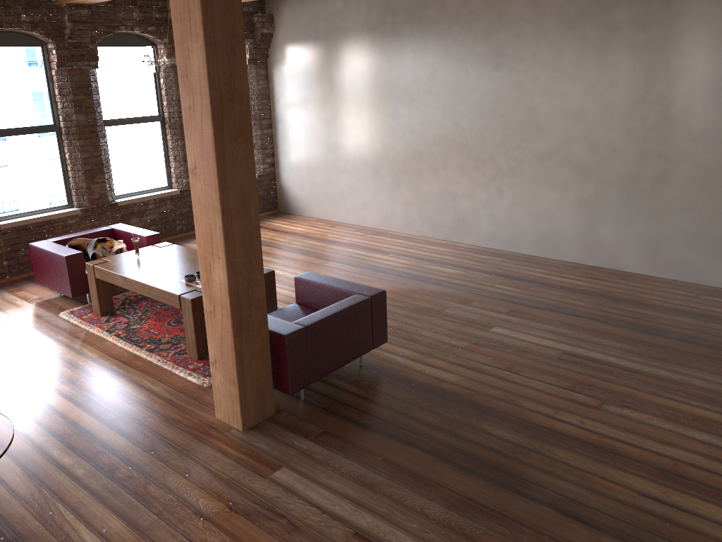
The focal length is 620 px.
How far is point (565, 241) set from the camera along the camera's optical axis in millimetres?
7319

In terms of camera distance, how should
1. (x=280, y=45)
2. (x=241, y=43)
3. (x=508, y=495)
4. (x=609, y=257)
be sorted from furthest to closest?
(x=280, y=45), (x=609, y=257), (x=241, y=43), (x=508, y=495)

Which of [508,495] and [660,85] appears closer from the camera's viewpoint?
[508,495]

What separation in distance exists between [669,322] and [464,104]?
3601 millimetres

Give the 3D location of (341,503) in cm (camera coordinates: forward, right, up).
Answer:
(340, -11, -142)

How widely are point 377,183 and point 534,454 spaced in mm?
5685

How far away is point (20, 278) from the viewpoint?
24.5ft

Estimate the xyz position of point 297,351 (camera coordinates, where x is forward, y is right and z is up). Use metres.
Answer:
(4.22, -0.43, -0.74)

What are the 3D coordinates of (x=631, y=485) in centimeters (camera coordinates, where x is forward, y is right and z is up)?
(346, 150, -135)

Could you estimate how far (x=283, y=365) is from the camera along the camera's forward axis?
4.21 metres

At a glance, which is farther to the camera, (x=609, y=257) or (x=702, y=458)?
(x=609, y=257)

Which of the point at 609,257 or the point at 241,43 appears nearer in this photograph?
the point at 241,43

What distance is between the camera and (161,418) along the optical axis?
4.31 meters

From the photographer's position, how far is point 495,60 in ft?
24.2

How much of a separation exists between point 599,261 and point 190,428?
4954mm

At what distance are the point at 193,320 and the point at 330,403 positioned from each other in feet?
4.54

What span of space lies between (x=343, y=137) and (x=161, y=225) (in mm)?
2898

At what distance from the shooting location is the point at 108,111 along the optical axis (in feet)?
27.0

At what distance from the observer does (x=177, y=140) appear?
8.89 m

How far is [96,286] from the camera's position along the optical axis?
6.06m

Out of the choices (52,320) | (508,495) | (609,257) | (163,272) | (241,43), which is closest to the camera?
(508,495)

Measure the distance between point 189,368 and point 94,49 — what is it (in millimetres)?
4767

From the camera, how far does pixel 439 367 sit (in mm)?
4896
